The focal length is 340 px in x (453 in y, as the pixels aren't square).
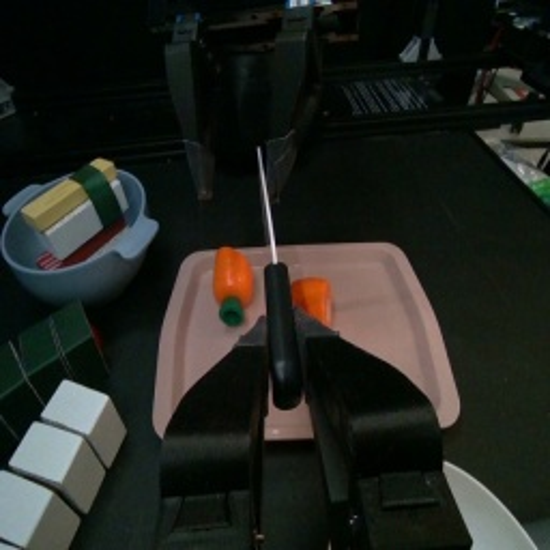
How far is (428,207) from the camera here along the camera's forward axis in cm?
37.3

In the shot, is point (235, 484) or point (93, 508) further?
point (93, 508)

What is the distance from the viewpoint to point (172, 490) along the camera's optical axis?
69mm

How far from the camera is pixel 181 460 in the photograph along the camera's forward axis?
0.07 m

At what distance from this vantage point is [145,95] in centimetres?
54.6

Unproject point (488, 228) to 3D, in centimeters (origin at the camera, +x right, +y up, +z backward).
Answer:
(22.5, 3.9, -35.2)

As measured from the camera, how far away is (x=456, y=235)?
1.135 ft

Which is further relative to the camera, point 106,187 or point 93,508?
point 106,187

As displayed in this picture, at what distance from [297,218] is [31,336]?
0.25 metres

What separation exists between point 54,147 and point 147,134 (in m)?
0.12

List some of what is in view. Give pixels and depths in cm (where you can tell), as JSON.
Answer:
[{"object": "toy knife", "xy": [276, 301]}, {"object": "pink rectangular plastic tray", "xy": [396, 323], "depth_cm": 28.0}]

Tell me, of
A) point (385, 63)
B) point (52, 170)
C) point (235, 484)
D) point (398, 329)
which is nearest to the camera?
point (235, 484)

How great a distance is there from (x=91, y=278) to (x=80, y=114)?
0.37 m

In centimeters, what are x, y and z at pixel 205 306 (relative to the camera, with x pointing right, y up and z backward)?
(-6.1, -1.9, -29.5)

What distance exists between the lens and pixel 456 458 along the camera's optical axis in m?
0.22

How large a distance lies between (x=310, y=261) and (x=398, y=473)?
253 millimetres

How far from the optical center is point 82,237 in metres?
0.28

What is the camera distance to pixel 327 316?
0.26 metres
